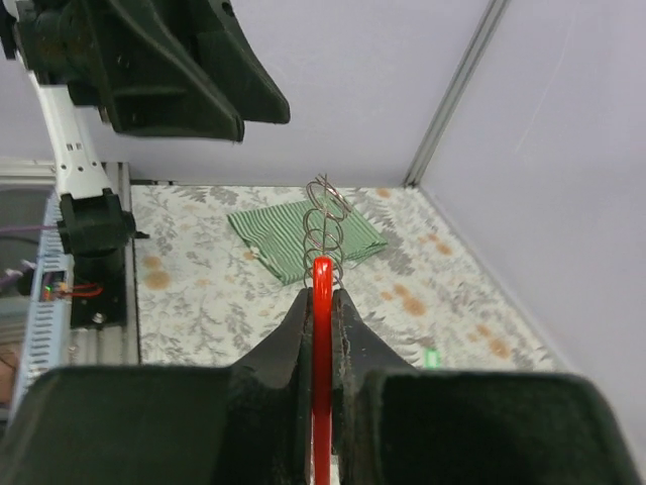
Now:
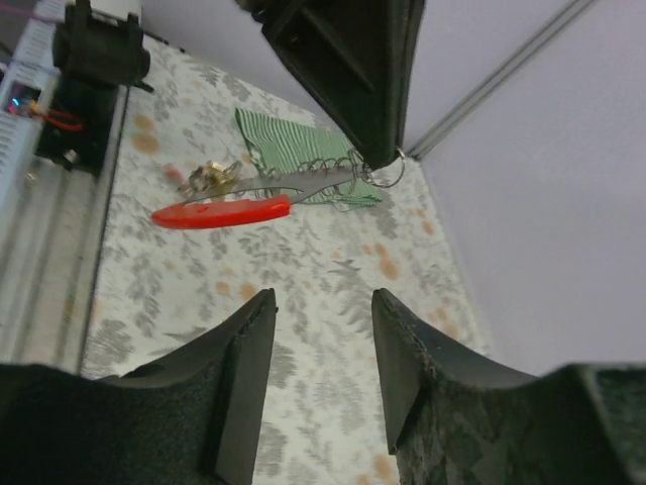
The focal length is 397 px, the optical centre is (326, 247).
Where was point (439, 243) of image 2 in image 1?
[460, 258]
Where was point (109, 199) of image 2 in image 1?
[139, 342]
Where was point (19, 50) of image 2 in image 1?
[41, 246]
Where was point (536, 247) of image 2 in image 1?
[553, 231]
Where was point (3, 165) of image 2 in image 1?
[48, 347]
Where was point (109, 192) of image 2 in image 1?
[137, 336]
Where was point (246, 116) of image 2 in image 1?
[238, 218]
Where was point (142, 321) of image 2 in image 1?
hidden
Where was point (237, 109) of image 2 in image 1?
[228, 215]
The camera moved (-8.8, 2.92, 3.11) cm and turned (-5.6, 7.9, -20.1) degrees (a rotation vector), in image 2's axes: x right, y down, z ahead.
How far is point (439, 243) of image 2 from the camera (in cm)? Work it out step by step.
Match in image 1: (460, 258)
Lens distortion: small
Corrected for the turn = (460, 258) rotated by (5.6, -7.9, 20.1) degrees = (397, 255)
Parallax in x = 397 − 439 = -42 px
Pixels from centre = 397 − 326 = 71 px
Depth = (focal length × move right − pixels from centre × move ahead) / parallax = (397 × (-8.8) − 71 × 3.11) / (-42) = (-3493.6 − 220.81) / (-42) = -3714.41 / (-42) = 88.4 cm
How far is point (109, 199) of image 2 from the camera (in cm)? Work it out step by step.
Match in image 1: (139, 342)
Lens distortion: small
Corrected for the turn = (139, 342) rotated by (5.6, -7.9, 20.1) degrees = (54, 224)
Parallax in x = 54 − 109 = -55 px
Pixels from centre = 54 − 326 = -272 px
Depth = (focal length × move right − pixels from centre × move ahead) / parallax = (397 × (-8.8) − (-272) × 3.11) / (-55) = (-3493.6 − (-845.92)) / (-55) = -2647.68 / (-55) = 48.1 cm
